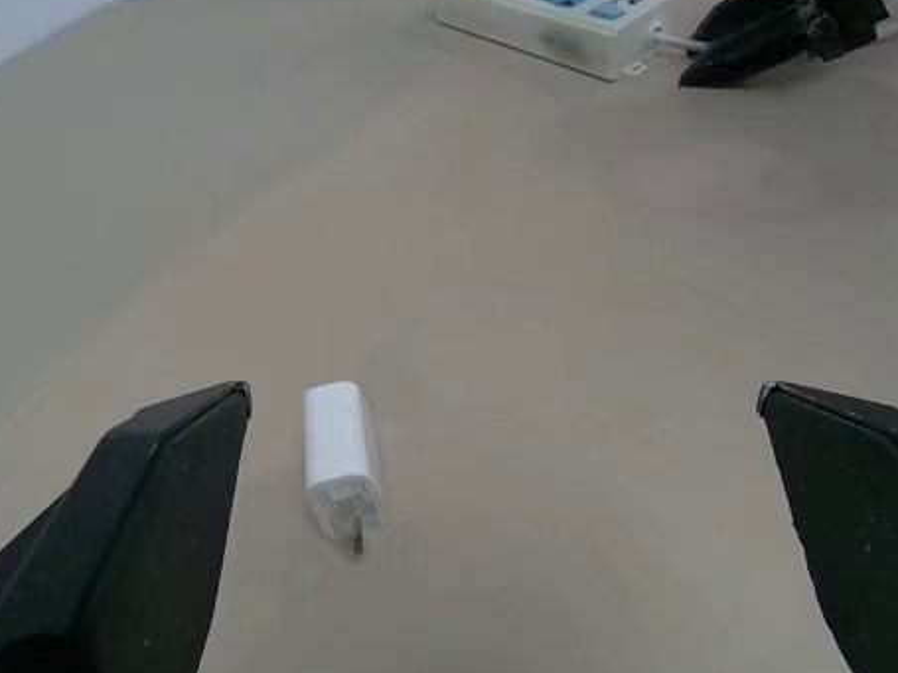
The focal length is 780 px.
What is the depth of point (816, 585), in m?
0.09
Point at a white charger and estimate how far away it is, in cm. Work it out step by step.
Location: (342, 458)
Opposite edges: (331, 383), (351, 542)
Apparent span = √((351 − 331)² + (542 − 383)²) = 160 px
Real span ≈ 5.9 cm
Distance from the camera = focal length × real span / apparent span = 780 × 5.9 / 160 = 28.8 cm
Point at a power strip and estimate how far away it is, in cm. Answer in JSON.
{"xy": [593, 24], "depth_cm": 46.0}
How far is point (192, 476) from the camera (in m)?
0.08
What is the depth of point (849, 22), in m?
0.39
